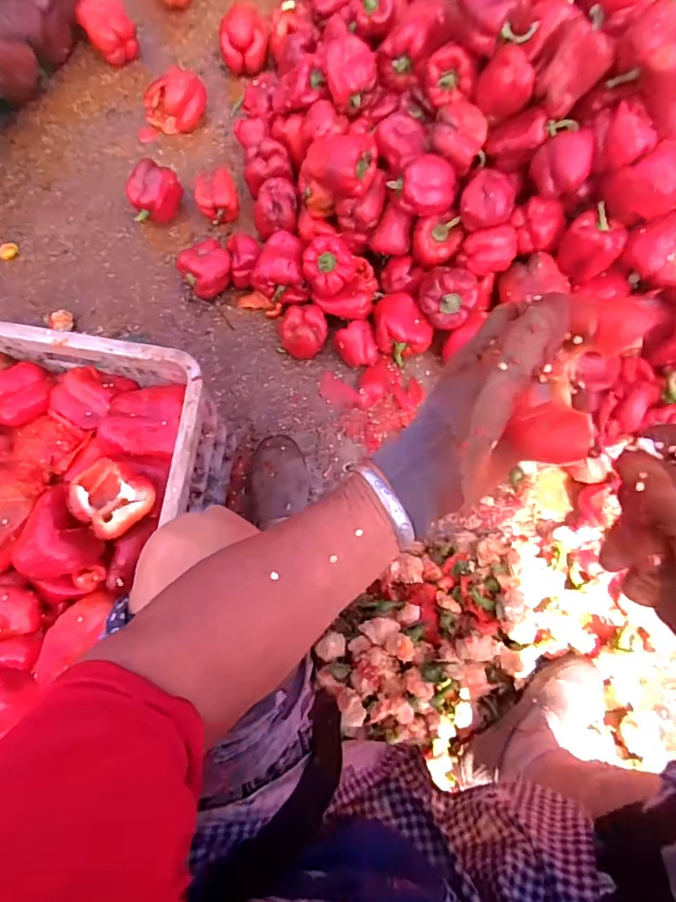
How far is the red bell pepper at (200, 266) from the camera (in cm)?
84.8
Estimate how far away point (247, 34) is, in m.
0.921
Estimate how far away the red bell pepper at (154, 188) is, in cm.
87.7
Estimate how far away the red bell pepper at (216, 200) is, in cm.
88.8
